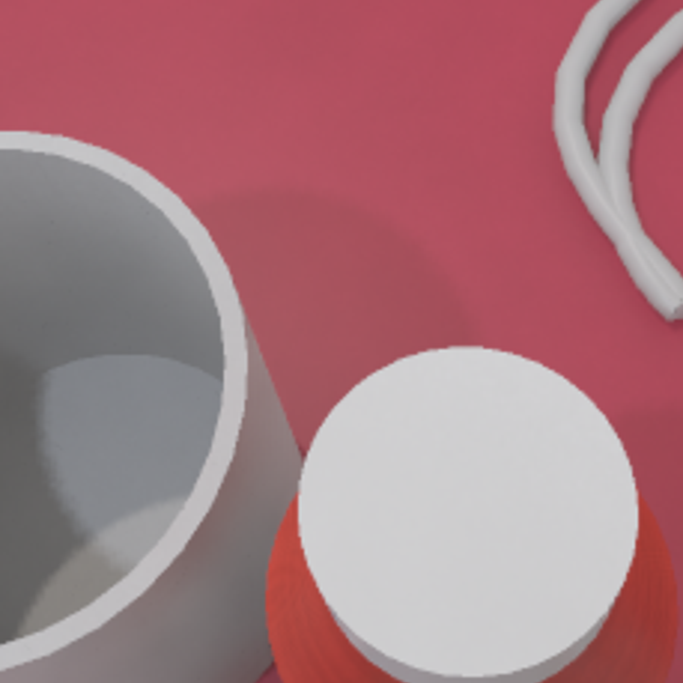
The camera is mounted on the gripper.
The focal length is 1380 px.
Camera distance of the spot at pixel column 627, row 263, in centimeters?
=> 26.7
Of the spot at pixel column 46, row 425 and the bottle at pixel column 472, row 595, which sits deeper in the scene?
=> spot at pixel column 46, row 425
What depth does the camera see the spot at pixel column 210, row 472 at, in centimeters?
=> 17.4
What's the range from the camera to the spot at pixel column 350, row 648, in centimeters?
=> 13.9
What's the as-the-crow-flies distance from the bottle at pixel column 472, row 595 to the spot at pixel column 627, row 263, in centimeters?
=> 15.7
